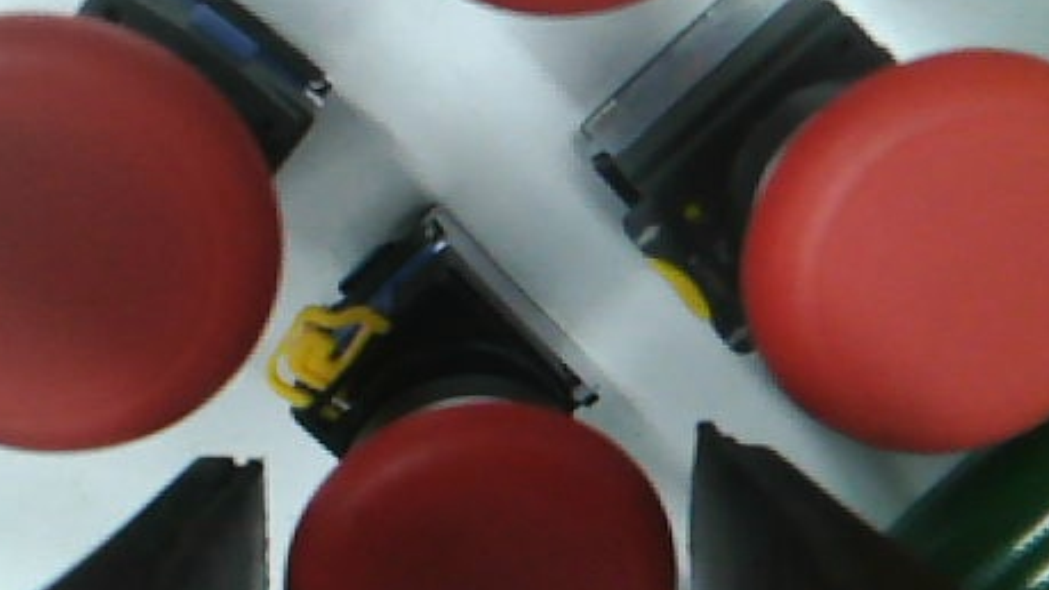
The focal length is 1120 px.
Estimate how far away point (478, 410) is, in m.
0.106
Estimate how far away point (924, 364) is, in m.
0.103
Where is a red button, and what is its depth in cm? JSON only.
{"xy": [46, 236], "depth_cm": 9.2}
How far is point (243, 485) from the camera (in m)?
0.113
